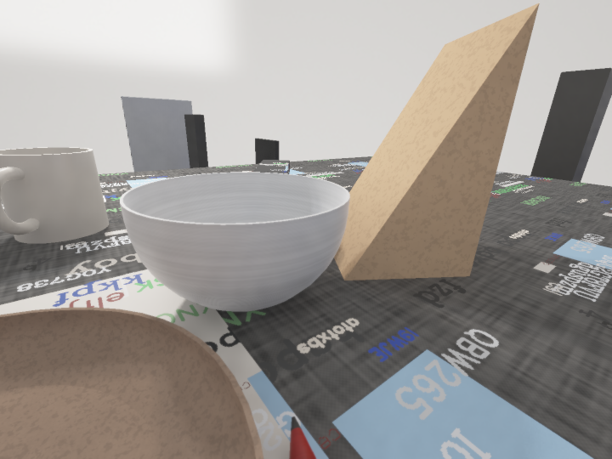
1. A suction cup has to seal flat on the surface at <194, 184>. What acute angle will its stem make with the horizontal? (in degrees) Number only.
1
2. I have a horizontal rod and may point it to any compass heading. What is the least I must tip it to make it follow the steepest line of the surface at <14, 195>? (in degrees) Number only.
90
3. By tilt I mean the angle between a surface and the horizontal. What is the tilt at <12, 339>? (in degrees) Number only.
47
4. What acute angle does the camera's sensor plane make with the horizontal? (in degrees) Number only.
70
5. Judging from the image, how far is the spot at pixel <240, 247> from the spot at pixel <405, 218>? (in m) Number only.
0.128
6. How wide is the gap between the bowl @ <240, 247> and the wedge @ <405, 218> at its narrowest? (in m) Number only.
0.027
